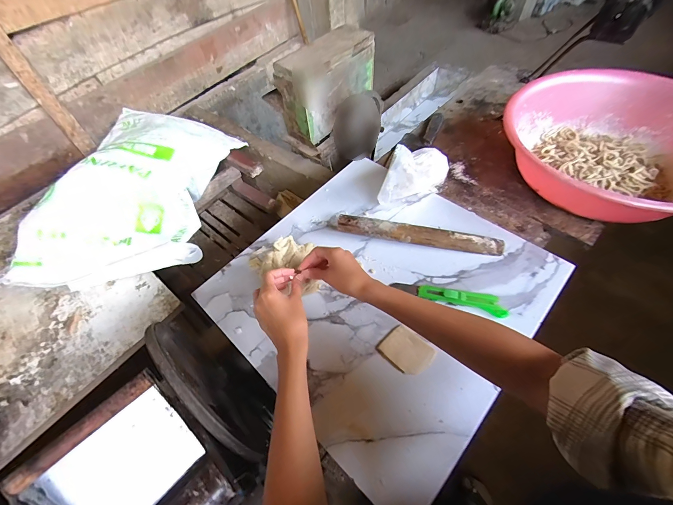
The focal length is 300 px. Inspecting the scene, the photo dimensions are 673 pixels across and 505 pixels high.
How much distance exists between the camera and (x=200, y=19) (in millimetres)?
1299

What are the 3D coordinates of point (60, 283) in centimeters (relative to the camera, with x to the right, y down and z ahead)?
(-70.1, 7.8, 75.6)

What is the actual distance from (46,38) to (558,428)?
157.0cm

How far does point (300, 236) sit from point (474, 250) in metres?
0.338

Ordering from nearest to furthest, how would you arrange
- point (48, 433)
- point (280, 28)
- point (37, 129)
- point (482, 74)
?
point (48, 433) < point (482, 74) < point (37, 129) < point (280, 28)

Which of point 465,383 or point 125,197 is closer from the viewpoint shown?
point 465,383

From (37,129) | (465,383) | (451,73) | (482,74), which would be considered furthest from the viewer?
(451,73)

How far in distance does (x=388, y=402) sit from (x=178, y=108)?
1510mm

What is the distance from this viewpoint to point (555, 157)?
65.0 centimetres

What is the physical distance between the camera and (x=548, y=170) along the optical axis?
1.716 feet

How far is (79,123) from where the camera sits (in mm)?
1111

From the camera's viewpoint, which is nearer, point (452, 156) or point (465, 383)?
point (465, 383)

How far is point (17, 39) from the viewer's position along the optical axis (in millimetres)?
911

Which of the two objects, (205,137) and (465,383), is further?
(205,137)

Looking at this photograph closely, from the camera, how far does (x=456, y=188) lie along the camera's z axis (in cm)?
66.5

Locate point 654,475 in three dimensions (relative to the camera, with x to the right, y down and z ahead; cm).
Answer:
(21.2, 14.9, 19.9)

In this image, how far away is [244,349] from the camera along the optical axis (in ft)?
1.632

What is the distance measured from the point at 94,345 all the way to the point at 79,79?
0.973m

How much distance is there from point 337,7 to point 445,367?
6.038ft

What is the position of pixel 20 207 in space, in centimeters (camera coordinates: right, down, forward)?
(-111.1, -15.8, 104.7)

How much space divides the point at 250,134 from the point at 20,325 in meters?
0.899

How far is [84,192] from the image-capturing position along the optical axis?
78.9cm

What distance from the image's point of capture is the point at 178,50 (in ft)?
4.225
